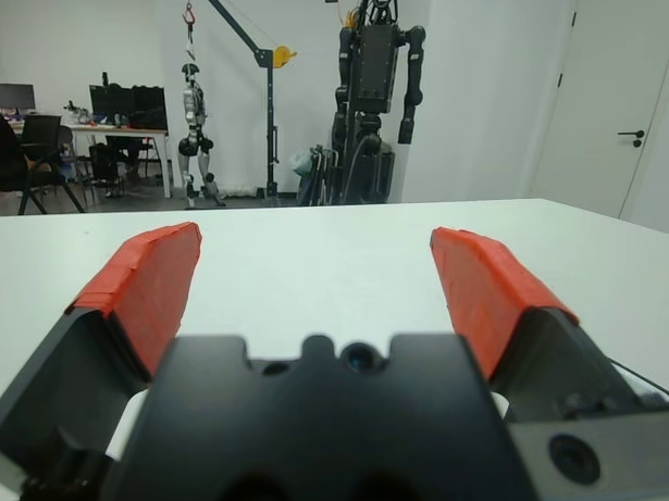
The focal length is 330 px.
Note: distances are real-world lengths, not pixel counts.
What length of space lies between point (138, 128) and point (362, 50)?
2.461 meters

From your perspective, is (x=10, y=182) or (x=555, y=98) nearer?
(x=10, y=182)

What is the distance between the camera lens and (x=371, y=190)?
2429 millimetres

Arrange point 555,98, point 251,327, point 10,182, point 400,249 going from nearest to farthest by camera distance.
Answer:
1. point 251,327
2. point 400,249
3. point 10,182
4. point 555,98

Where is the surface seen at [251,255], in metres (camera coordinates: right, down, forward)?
(-0.109, 0.007, 0.426)

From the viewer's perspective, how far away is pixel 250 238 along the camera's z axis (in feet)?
1.621

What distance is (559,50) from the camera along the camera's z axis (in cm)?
267.7

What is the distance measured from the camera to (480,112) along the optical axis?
2.749 metres

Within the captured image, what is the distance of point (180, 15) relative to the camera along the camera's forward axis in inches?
109.98

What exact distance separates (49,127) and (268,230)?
111.33 inches

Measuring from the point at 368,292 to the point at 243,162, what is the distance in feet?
10.549

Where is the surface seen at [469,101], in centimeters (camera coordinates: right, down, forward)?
(107.0, -118.4, 270.9)

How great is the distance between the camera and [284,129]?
3204mm

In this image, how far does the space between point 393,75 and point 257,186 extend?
5.700ft

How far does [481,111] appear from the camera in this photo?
9.012 ft

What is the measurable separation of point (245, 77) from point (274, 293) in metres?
3.268

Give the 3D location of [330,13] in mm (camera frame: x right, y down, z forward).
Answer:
(-41, -2094, 2967)

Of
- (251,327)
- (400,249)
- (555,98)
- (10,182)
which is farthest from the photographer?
(555,98)

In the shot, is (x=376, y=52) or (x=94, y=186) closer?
(x=376, y=52)

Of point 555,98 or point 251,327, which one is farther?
point 555,98

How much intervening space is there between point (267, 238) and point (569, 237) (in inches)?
22.55

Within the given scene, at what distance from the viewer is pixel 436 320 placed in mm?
316

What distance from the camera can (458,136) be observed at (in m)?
2.790
